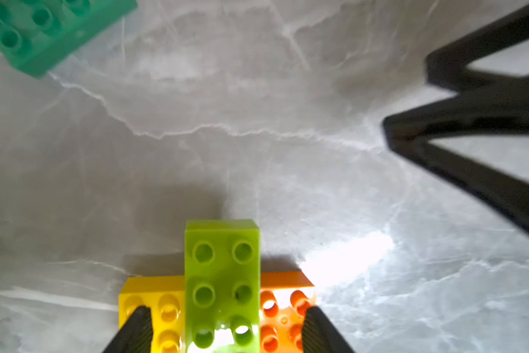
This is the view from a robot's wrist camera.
Prompt: To get to the yellow brick at (169, 322) in this view, which way must the orange brick at (282, 322) slide, left or right?
Response: left

Prompt: How should the lime brick at (222, 294) be displaced, using the camera's left/right, up/down and forward/back directions, so that it sits where the yellow brick at (169, 322) is? Measure in millimetres. Roughly is fine.
Response: left 25 millimetres, down 18 millimetres, forward 15 millimetres

